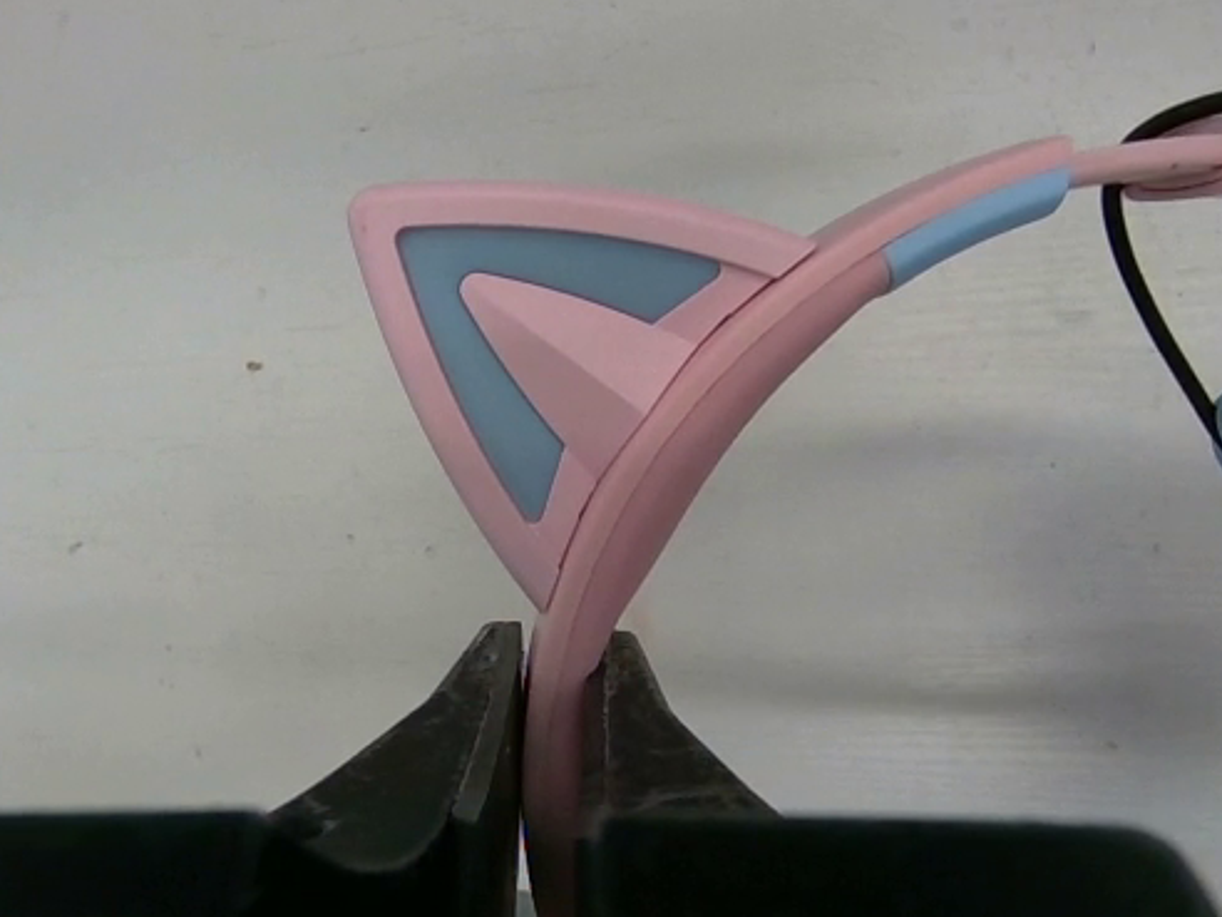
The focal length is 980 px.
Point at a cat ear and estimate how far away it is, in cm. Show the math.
Position in the image: (545, 309)
Edge pixels: (365, 191), (651, 406)
Size in the image = √((651 − 365)² + (406 − 191)²) = 358 px
True size ≈ 4.3 cm
Depth = focal length × true size ÷ size in the image = 980 × 4.3 ÷ 358 = 11.8 cm
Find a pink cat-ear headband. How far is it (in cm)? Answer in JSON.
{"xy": [587, 339], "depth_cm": 12.0}
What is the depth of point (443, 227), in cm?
11.8
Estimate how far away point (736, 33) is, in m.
0.331
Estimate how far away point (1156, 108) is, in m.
0.300
